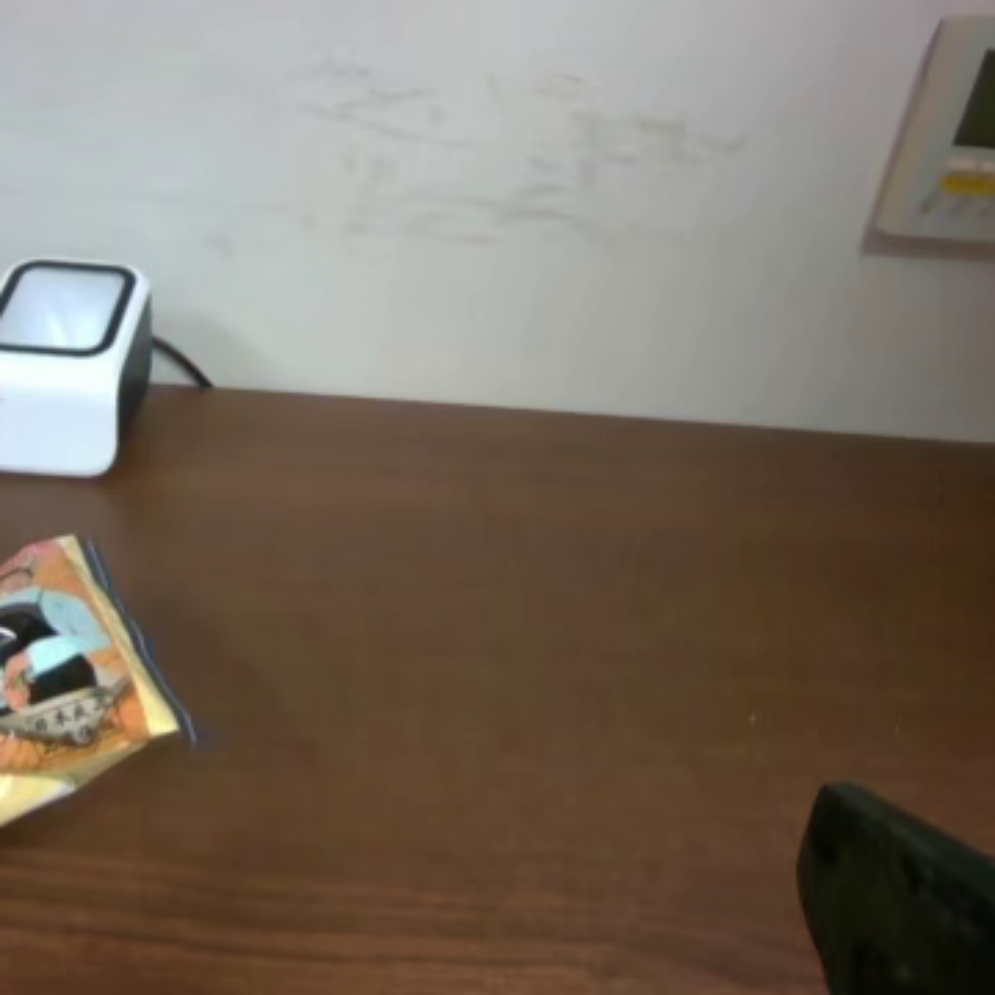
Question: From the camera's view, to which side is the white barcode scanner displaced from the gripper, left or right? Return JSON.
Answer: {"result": "left"}

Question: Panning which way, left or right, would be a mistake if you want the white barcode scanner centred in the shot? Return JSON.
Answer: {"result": "right"}

